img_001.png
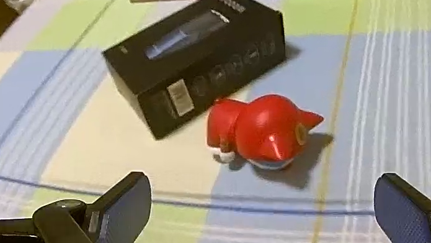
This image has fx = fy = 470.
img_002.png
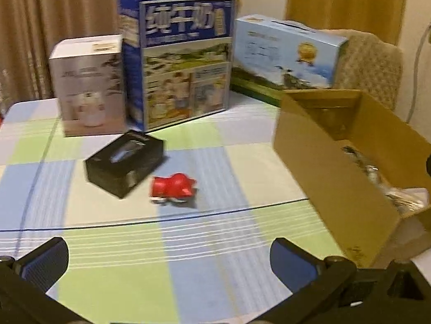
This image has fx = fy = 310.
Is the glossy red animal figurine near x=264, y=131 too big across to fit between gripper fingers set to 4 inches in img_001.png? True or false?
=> False
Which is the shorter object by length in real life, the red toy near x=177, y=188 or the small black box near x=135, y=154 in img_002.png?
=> The red toy
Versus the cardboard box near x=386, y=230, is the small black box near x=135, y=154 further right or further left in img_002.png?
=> Left
